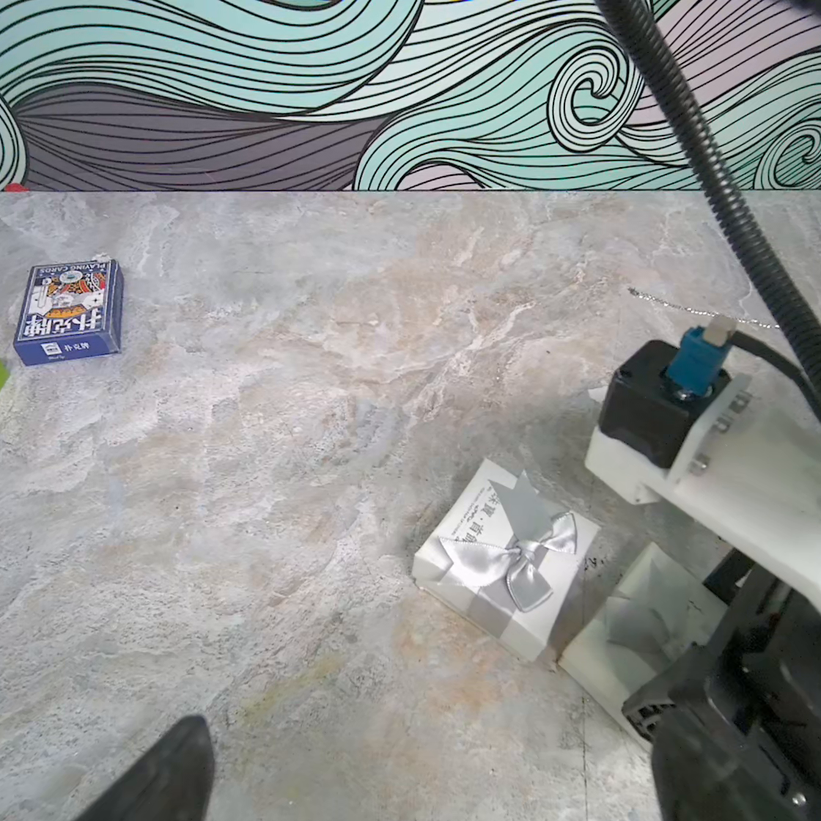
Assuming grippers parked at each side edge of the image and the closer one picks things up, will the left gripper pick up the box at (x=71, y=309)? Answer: yes
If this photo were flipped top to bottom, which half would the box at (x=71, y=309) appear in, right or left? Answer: left
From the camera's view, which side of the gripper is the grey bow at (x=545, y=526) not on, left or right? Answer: left
